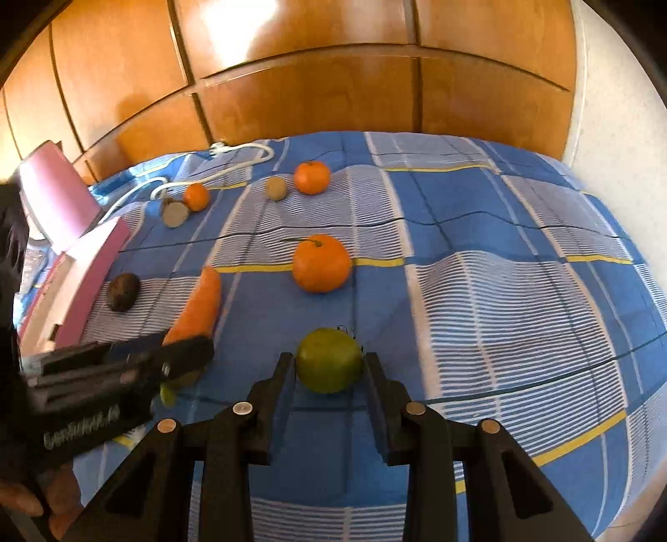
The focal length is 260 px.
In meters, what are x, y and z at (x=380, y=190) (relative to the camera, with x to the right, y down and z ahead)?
(0.053, -0.102, 0.243)

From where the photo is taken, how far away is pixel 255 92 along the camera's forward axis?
13.00 inches

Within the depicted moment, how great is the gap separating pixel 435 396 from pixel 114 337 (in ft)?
0.828

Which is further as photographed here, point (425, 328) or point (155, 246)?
point (155, 246)

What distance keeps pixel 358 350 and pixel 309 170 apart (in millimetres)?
198

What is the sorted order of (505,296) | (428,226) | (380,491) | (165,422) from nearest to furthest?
(165,422)
(380,491)
(505,296)
(428,226)

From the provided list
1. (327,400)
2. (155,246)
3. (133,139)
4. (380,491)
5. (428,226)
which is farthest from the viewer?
(133,139)

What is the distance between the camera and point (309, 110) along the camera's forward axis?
0.361 meters

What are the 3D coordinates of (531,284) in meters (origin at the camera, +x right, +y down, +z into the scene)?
(0.158, -0.005, 0.153)

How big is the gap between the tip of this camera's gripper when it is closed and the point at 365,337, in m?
0.029

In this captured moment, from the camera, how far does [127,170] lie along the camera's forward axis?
0.392 m

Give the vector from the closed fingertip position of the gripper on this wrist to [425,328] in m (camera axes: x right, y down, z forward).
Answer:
(0.053, -0.015, 0.007)

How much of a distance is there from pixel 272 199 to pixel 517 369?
0.872 feet

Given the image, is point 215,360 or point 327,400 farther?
point 215,360

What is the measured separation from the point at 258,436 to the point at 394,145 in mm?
379

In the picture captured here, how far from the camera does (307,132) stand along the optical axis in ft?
1.289

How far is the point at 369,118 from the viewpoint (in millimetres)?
369

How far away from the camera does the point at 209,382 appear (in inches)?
5.51

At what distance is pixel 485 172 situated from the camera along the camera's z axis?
9.62 inches

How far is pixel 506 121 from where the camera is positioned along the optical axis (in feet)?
1.048

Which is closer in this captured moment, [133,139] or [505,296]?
[505,296]

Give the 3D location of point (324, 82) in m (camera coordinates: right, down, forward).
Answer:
(-0.005, -0.343, 0.319)

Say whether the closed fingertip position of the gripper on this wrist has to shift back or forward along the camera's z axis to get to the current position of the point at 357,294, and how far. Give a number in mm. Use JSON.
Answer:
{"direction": "forward", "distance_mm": 41}

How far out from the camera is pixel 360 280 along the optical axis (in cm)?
17.8

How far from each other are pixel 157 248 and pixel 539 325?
1.201ft

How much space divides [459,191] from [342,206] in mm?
126

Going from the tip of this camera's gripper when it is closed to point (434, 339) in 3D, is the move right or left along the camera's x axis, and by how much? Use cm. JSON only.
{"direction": "right", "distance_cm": 5.7}
